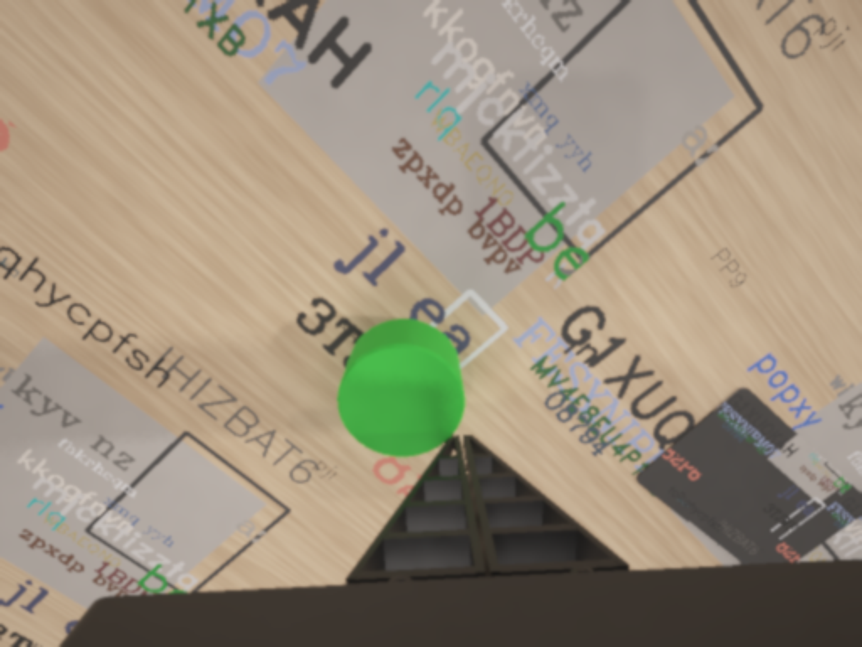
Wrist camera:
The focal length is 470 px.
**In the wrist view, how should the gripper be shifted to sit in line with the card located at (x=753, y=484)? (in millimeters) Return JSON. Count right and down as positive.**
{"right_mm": 118, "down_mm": 31}

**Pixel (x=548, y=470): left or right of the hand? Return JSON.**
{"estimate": "right"}

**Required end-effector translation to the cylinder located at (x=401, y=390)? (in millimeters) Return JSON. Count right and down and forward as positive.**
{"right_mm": -19, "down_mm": -23, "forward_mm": -9}

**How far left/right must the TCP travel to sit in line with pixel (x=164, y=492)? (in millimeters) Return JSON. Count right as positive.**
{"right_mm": -115}

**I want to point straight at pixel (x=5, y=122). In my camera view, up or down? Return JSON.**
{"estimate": "up"}

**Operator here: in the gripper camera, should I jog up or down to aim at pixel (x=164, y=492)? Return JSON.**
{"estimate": "down"}

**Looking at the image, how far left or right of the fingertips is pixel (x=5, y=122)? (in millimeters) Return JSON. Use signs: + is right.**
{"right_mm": -136}

